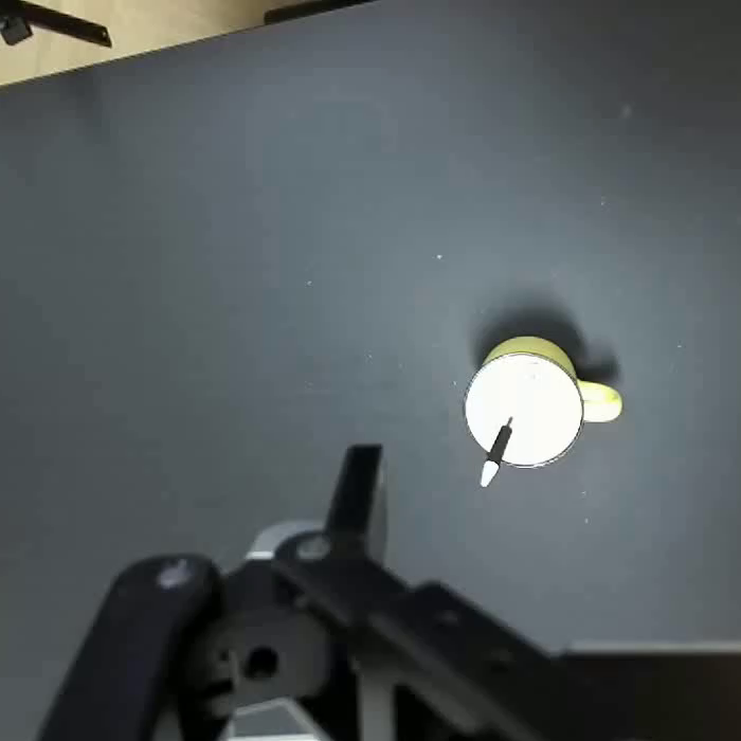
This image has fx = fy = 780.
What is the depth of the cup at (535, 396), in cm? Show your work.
Real size: about 9.9 cm
Endpoints: (475, 439), (574, 369)
Size in pixels = sqrt((574 - 475)^2 + (439 - 369)^2) = 121 px
Distance = focal length * real size / size in pixels = 780 * 9.9 / 121 = 63.8 cm
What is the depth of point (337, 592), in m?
0.10
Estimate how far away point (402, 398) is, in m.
0.72
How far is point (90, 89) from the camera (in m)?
0.68
